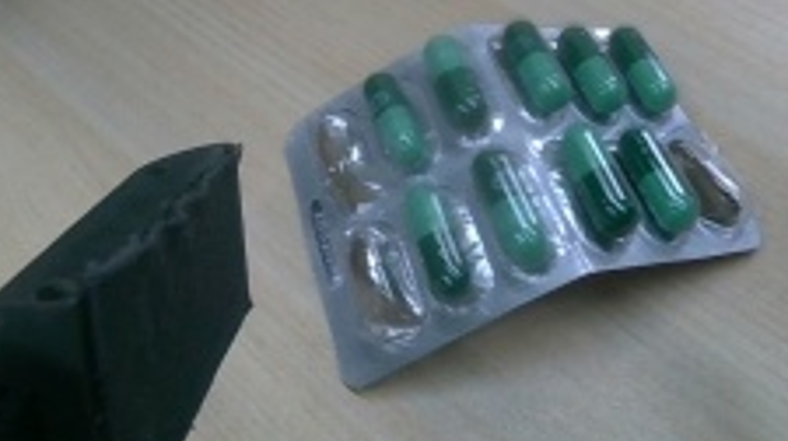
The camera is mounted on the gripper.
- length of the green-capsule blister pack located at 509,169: 0.08 m
